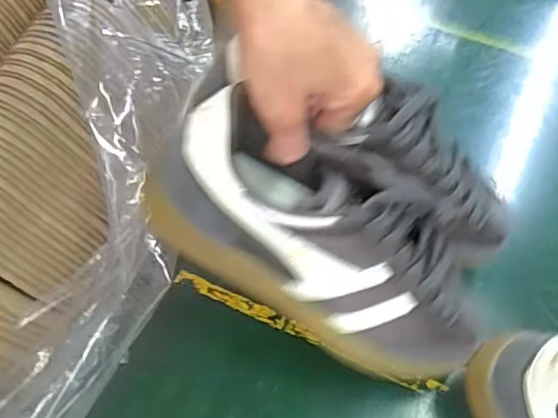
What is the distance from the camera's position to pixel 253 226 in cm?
30.1

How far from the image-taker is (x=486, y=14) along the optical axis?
0.64m

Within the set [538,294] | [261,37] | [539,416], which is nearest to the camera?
[261,37]

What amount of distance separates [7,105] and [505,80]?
1.551ft

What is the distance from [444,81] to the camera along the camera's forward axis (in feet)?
1.93

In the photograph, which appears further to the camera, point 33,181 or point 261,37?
point 33,181

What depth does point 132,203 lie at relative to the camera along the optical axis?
36.3cm

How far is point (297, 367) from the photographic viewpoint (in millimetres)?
449

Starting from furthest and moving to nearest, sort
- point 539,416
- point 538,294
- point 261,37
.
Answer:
1. point 538,294
2. point 539,416
3. point 261,37

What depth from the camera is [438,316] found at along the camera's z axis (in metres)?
0.35

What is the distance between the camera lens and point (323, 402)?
0.43 m

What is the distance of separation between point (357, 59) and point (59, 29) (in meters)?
0.22

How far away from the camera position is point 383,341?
0.34 metres

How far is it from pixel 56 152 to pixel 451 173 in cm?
27.3

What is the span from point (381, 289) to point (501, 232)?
0.443 ft

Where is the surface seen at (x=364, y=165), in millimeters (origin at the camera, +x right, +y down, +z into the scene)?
(50, -25, 318)

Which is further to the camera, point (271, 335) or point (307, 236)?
point (271, 335)

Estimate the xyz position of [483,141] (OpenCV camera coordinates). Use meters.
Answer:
(0.207, -0.068, 0.544)

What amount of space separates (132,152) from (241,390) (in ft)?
0.70

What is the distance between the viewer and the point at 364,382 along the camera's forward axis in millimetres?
439

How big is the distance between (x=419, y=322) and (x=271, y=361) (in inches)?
6.07

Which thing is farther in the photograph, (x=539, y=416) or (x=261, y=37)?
(x=539, y=416)

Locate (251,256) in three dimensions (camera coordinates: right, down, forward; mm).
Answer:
(-16, 29, 326)
